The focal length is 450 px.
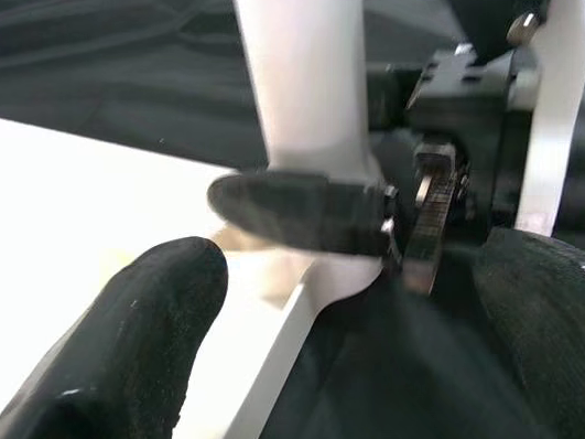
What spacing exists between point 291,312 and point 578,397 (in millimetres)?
130

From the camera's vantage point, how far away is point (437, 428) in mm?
169

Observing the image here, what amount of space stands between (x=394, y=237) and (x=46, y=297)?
0.187m

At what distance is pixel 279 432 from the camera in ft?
0.584

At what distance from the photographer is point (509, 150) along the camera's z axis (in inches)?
4.80

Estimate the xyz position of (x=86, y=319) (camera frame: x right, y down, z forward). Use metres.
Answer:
(-0.030, 0.015, 0.066)

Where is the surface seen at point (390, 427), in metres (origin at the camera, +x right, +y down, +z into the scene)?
(0.038, 0.081, 0.171)

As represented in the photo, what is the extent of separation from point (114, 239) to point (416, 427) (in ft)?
0.575

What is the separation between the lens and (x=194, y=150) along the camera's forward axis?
297mm

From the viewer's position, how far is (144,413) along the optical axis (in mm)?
65

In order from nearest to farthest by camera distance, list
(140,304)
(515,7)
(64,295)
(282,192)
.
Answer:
(140,304)
(515,7)
(282,192)
(64,295)

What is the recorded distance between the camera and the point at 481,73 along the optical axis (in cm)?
12.8

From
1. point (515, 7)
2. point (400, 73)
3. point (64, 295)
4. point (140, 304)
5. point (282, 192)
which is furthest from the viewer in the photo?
point (64, 295)

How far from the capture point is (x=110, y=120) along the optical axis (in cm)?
34.4

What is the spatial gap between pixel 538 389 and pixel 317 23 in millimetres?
103

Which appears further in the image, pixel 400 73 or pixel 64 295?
pixel 64 295

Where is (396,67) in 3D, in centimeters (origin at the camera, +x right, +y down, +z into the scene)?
(3.8, -5.6, 16.4)

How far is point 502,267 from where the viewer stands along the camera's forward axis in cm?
8.7

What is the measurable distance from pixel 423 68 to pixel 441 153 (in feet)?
0.160

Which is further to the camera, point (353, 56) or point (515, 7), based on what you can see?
point (353, 56)

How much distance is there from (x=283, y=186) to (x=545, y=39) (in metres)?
0.072

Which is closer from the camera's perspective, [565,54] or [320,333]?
[565,54]

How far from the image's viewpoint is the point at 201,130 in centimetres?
31.4
